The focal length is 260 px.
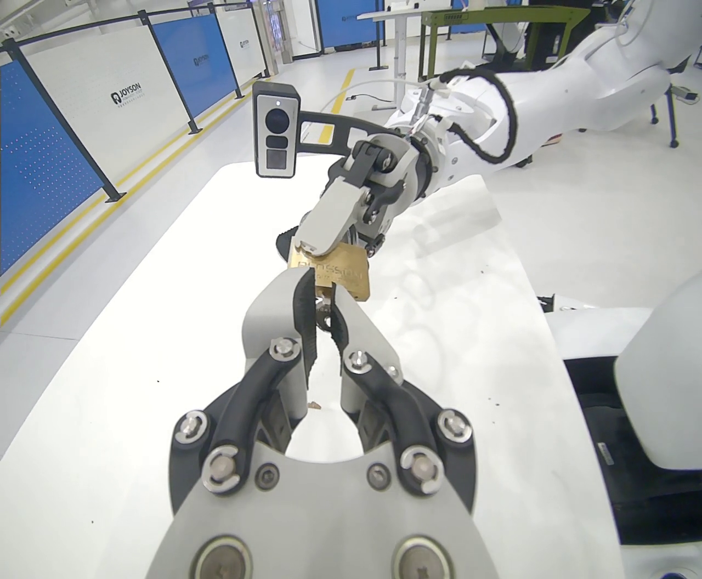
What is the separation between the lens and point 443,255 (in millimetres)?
364

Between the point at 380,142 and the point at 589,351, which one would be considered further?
the point at 589,351

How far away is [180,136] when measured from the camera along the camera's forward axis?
2863 millimetres

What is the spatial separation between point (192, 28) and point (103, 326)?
4.157 metres

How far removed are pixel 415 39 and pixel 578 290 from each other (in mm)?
5023

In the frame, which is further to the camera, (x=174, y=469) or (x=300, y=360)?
(x=300, y=360)

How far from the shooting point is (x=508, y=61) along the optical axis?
5.746ft

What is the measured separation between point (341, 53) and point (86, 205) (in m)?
5.112

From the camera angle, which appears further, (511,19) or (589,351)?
(511,19)

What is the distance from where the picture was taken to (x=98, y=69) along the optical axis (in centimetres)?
189.1

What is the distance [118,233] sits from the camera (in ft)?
5.929

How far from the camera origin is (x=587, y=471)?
0.627ft

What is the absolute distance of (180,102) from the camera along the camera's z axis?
9.073 feet

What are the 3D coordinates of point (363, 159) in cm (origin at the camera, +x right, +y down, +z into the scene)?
(1.8, -7.8, 15.1)

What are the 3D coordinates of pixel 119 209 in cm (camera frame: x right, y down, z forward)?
(-173.7, -68.5, 205.9)

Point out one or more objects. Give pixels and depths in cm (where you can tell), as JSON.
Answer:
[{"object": "key", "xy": [326, 317]}, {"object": "lock", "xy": [343, 268], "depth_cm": 14.0}]

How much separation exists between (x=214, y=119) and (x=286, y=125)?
3979 mm

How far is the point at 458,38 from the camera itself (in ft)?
13.537
